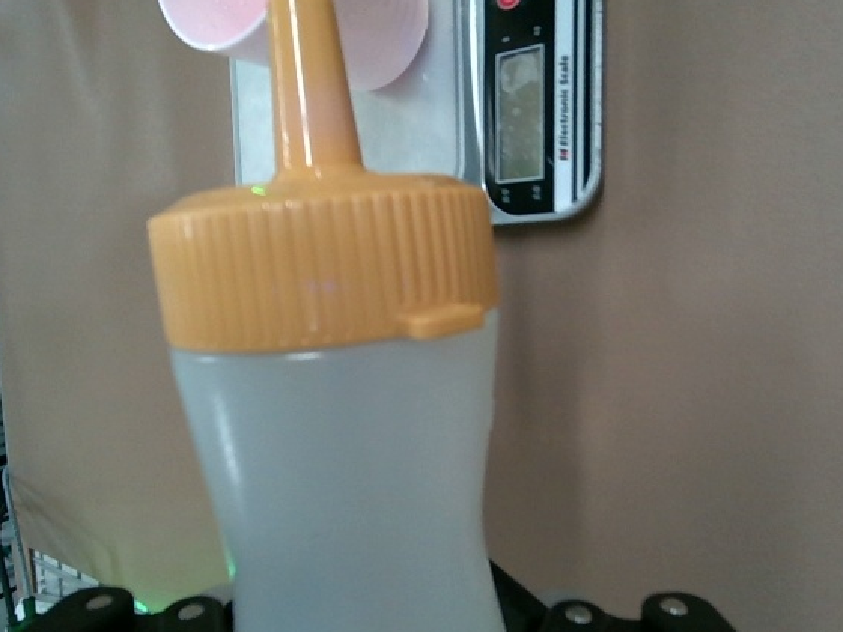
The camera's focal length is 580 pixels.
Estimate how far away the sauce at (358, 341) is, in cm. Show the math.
Actual size ≈ 4.6 cm
Endpoints: (170, 349), (497, 336)
Size in pixels = √((497 - 170)² + (349 - 336)²) = 327 px
Distance = focal length × actual size / size in pixels = 580 × 4.6 / 327 = 8.2 cm
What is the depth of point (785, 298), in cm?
21.8
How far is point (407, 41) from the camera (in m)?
0.241
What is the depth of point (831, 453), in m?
0.214
